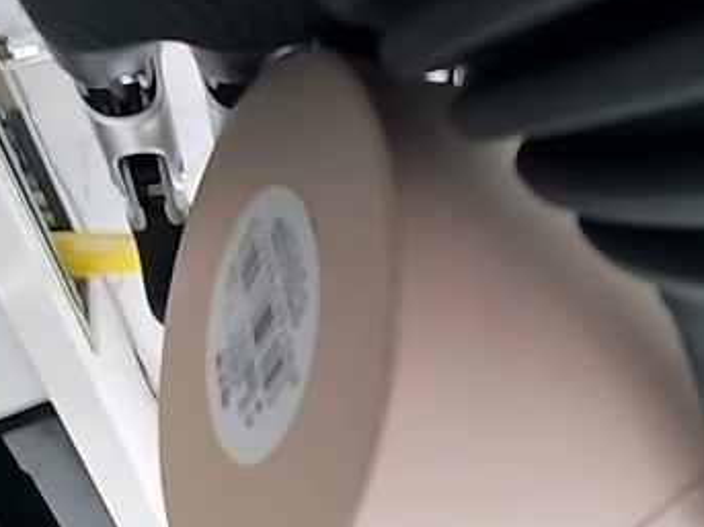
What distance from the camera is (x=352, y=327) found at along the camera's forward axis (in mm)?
77

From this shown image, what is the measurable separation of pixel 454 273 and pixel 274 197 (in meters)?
0.03

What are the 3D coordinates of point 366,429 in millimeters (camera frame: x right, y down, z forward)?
(1, 19, 73)

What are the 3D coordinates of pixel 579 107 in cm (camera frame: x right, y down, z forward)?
(2.2, -1.5, 6.5)

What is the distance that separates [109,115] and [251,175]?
0.04 metres

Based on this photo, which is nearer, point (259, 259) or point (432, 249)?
point (432, 249)

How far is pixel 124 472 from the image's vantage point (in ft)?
2.00

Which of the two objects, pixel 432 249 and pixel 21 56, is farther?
pixel 21 56

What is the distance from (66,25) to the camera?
8.7 cm

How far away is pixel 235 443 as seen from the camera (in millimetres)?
96

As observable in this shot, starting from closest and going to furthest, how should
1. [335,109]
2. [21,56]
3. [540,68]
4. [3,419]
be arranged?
[540,68]
[335,109]
[3,419]
[21,56]

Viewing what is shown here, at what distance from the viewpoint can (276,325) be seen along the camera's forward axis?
0.09 m

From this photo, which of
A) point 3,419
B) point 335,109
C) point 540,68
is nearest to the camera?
point 540,68

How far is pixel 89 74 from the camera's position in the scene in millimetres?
108

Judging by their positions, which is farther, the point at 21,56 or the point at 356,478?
the point at 21,56

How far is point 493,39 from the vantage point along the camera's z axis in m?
0.07

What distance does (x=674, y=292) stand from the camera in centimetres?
7.3

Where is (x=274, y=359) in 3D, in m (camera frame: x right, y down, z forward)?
(-0.011, 0.014, 0.090)

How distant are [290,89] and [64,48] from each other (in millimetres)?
31

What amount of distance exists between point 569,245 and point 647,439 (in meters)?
0.03

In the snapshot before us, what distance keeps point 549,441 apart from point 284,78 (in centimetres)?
6.5

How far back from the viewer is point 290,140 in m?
0.10

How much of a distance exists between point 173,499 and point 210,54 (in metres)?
0.08
